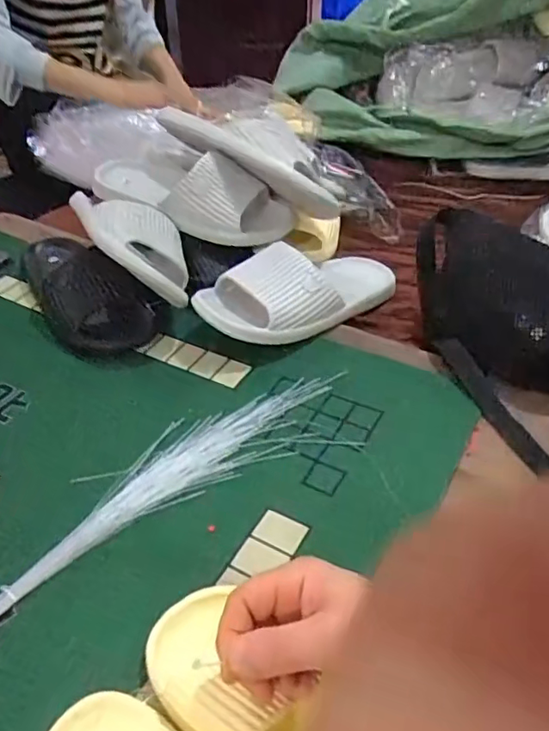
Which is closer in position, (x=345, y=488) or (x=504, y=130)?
(x=345, y=488)

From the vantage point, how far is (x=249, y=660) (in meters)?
0.302

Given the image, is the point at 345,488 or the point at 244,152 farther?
the point at 244,152

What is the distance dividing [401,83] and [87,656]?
4.539ft

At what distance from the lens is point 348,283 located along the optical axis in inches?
30.52

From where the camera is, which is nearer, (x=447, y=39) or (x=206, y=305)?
(x=206, y=305)

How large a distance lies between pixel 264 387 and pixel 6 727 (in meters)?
0.369

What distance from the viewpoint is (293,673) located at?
0.974 ft

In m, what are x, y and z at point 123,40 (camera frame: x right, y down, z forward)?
(-0.360, -0.775, 1.379)

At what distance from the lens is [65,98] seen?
1.152 metres

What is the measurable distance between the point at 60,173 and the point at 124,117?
20.8cm

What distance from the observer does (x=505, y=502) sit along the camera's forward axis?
20.22 inches

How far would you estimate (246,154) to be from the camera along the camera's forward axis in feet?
2.345

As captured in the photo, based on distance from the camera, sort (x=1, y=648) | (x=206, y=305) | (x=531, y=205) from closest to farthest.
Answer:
(x=1, y=648), (x=206, y=305), (x=531, y=205)

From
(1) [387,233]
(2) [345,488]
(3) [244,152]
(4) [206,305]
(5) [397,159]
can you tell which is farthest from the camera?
(5) [397,159]

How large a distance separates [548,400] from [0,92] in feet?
3.664

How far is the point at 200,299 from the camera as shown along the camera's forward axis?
0.652 meters

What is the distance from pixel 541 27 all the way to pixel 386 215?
0.599 m

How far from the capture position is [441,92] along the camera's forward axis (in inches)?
48.29

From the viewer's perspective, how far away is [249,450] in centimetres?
54.9

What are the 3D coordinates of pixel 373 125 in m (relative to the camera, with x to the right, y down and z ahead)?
(0.209, -0.503, 1.213)

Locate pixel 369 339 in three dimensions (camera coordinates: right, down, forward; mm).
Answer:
(112, -31, 682)

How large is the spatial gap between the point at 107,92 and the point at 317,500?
1.004 meters
